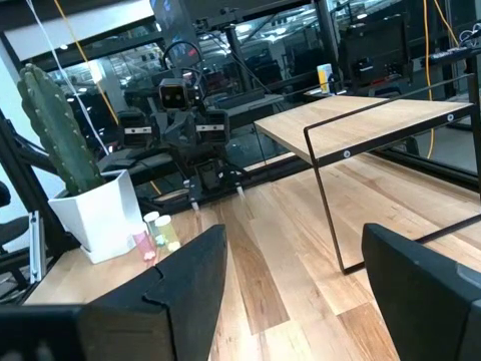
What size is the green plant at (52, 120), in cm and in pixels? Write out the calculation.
Physical size ≈ 22.0 cm
Opposite edges: (26, 66), (87, 190)
Size in the image = √((87 − 26)² + (190 − 66)²) = 138 px
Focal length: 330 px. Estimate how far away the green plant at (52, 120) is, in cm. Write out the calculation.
Depth = focal length × physical size ÷ size in the image = 330 × 22.0 ÷ 138 = 52.6 cm
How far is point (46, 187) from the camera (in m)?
0.69
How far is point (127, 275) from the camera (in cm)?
52.5
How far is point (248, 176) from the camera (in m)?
0.79
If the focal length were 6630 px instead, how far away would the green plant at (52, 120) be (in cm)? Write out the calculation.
Depth = focal length × physical size ÷ size in the image = 6630 × 22.0 ÷ 138 = 1057.0 cm
